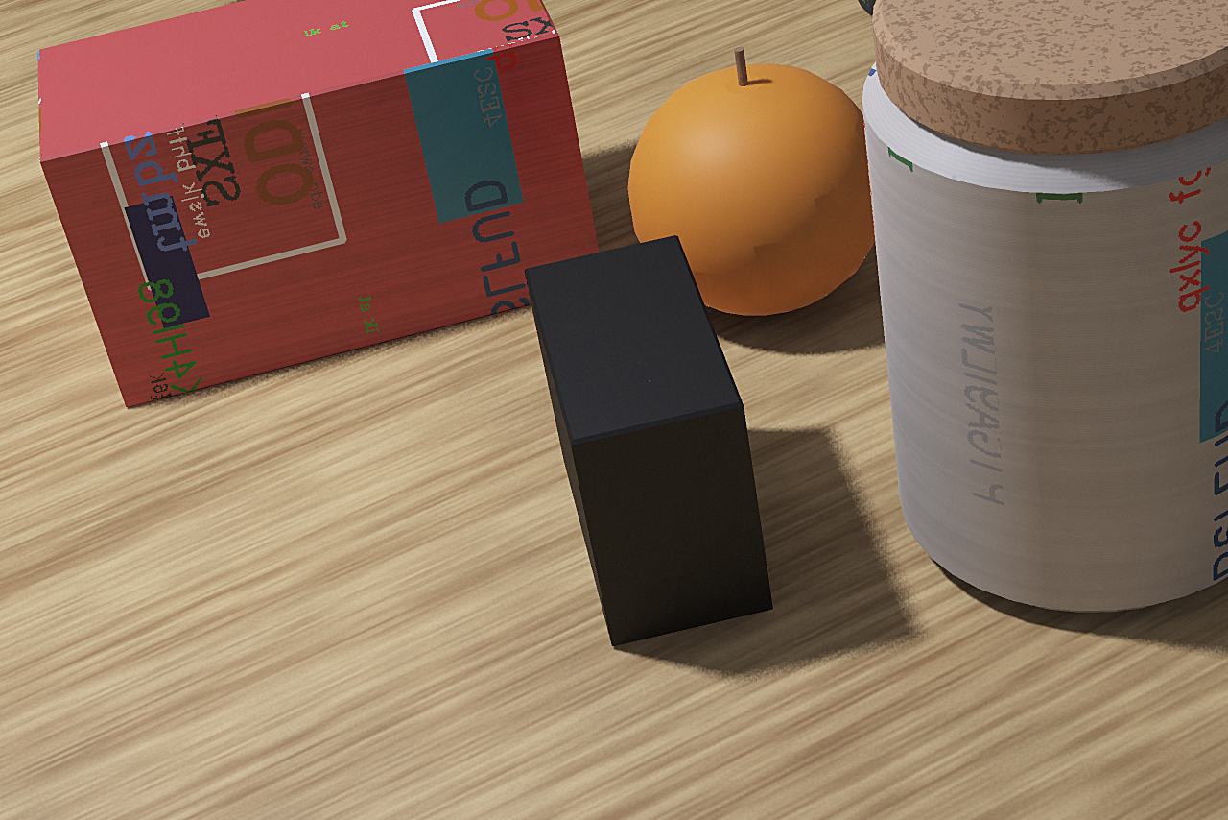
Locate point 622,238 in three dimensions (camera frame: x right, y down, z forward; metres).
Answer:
(0.002, -0.050, 0.636)

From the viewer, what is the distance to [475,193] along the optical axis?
59.0 centimetres

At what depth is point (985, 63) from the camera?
0.415 meters

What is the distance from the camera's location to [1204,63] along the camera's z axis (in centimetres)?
40.4

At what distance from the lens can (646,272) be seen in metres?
0.509

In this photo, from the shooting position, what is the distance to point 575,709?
0.481 metres

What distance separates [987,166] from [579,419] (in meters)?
0.104

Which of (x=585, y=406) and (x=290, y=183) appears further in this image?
(x=290, y=183)

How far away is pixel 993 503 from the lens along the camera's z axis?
466 mm

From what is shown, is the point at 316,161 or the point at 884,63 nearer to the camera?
the point at 884,63

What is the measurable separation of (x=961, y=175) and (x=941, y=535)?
97 mm

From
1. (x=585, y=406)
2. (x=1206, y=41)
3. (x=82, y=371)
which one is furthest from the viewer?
(x=82, y=371)

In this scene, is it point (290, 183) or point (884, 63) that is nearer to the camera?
point (884, 63)

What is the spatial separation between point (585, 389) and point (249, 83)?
0.156 metres

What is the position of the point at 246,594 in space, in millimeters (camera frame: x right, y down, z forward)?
(-89, 45, 531)

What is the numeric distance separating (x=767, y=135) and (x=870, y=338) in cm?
6.3

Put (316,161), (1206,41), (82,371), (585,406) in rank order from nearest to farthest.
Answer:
1. (1206,41)
2. (585,406)
3. (316,161)
4. (82,371)

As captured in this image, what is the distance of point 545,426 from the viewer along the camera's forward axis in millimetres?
567

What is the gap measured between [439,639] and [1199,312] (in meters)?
0.188

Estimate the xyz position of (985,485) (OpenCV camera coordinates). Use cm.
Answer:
(7.9, 1.6, 46.4)

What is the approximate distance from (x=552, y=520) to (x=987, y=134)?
0.552 ft

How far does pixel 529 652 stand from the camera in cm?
49.9

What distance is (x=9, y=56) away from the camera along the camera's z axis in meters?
0.802
